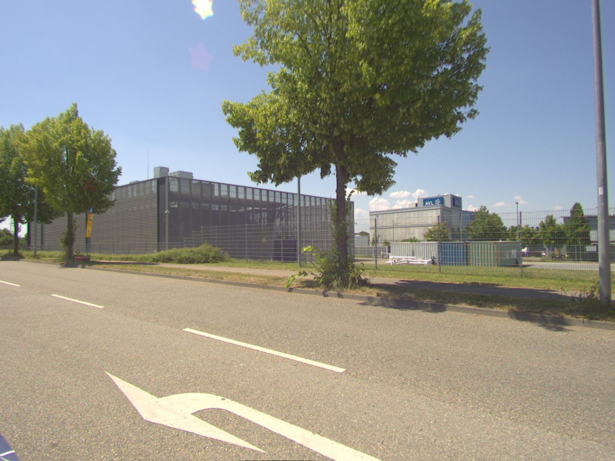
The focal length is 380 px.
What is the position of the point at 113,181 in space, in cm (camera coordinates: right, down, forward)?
(-1109, -274, 2119)

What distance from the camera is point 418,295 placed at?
8186mm

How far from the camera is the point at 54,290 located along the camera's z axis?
34.4ft

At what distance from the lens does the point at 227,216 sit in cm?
4101

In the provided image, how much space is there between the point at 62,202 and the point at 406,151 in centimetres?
1920

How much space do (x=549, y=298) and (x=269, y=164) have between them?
7039 millimetres

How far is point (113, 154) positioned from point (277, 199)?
26973 millimetres

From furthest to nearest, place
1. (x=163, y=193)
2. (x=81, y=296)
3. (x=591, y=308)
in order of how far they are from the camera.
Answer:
(x=163, y=193), (x=81, y=296), (x=591, y=308)

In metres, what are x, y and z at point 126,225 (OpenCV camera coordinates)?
(-19.40, -0.54, 39.83)

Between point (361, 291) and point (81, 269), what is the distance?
14.7 meters

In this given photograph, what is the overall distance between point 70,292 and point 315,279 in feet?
22.5

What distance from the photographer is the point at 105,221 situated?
42698mm

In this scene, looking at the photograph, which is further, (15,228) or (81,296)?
(15,228)

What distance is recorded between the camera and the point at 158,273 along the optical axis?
1358 cm

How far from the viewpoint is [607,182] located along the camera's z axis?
6553 millimetres

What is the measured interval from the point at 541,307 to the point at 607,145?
276 centimetres

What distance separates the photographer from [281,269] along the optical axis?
1589cm

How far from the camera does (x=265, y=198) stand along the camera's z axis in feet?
151

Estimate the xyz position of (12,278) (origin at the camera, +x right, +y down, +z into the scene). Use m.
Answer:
(-11.31, 1.80, 13.94)

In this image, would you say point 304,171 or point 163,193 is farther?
point 163,193

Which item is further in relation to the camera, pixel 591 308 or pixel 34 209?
pixel 34 209

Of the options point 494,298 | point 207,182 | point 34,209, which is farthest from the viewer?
point 207,182

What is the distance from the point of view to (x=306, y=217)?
52008mm
